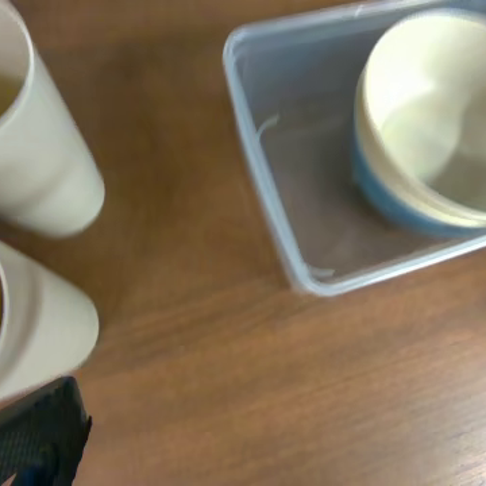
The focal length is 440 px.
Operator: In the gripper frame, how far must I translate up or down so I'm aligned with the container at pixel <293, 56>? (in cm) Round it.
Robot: The gripper should go 5 cm up.
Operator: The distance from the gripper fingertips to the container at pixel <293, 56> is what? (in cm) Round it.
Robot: That's about 29 cm.
